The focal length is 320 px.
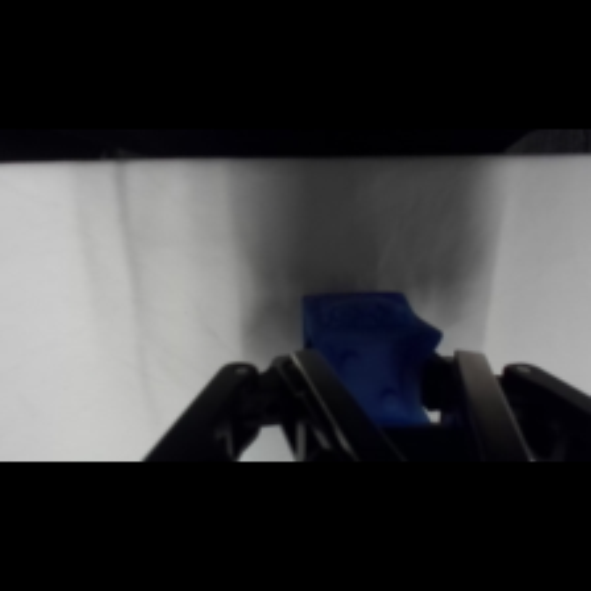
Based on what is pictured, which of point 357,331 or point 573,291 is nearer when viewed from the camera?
point 357,331

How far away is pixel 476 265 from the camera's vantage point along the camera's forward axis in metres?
0.181

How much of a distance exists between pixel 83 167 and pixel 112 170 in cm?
1.6

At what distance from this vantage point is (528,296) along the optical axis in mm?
184

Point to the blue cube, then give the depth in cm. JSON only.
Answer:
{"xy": [368, 349], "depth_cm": 12.7}

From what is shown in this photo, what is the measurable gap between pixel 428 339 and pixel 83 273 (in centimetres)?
19.1

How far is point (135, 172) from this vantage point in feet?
0.571

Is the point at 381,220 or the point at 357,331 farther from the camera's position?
the point at 381,220

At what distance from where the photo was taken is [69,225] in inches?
7.14

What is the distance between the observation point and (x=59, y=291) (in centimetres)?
19.1

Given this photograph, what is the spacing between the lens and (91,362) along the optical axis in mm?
201

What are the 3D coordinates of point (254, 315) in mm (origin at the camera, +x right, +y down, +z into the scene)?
(-25, 9, 191)

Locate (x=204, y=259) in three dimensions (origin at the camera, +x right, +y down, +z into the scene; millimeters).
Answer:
(-53, -23, 184)

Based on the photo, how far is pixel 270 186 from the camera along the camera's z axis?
0.174 meters

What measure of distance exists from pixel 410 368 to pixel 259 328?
3.72 inches

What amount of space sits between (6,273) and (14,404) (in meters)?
0.089

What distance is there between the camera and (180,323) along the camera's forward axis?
193 mm

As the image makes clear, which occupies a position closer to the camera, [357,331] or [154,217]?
[357,331]
